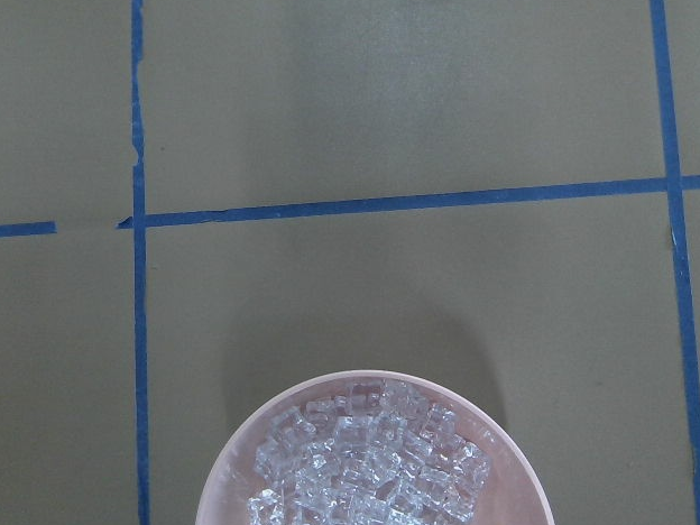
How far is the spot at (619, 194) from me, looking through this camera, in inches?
14.8
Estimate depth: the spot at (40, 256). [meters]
0.428
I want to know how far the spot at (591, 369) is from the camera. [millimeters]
371
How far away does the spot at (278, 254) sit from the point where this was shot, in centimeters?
40.4
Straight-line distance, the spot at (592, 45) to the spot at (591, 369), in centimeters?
24.0
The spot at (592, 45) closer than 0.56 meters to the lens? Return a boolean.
True
